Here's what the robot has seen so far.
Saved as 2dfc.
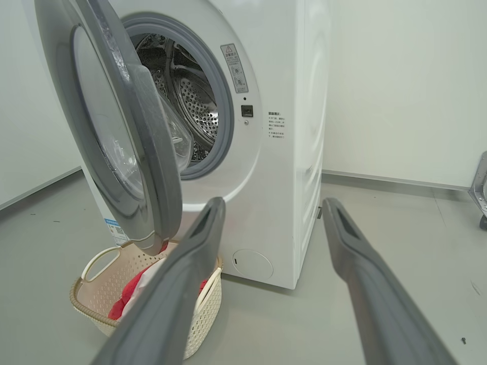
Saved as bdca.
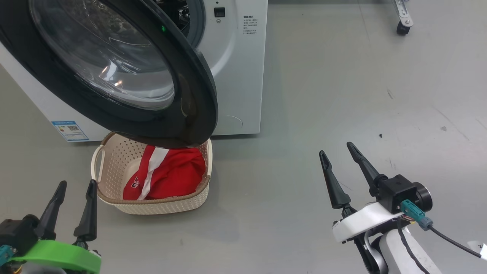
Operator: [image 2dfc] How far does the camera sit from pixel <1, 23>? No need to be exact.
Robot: Maybe 100 cm.
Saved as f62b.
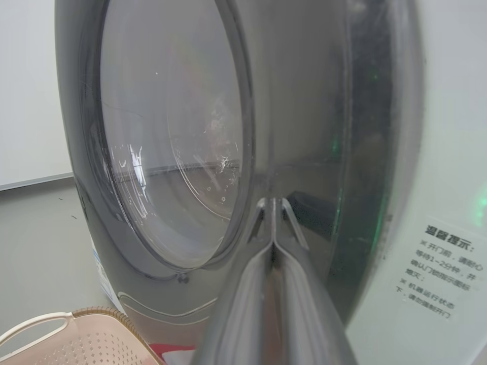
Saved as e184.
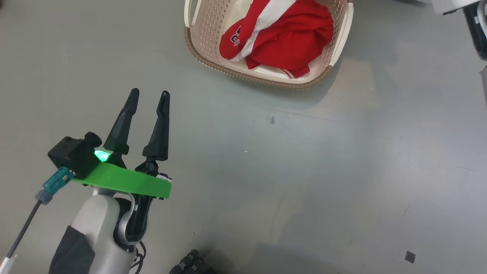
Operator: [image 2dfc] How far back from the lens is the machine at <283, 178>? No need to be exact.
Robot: It's about 46 cm away.
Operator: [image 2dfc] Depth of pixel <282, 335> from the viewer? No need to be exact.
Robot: I'd say 50 cm.
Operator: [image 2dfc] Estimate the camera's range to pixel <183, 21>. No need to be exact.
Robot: Approximately 42 cm.
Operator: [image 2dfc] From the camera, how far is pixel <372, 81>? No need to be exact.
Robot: I'd estimate 83 cm.
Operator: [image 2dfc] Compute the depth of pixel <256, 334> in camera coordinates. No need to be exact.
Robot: Maybe 51 cm.
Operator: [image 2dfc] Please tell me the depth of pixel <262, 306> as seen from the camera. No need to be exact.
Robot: Maybe 58 cm.
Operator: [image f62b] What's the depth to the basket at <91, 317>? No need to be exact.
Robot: Approximately 36 cm.
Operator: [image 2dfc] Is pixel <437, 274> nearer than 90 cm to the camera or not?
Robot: yes
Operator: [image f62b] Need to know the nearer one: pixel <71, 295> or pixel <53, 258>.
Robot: Pixel <71, 295> is the nearer one.
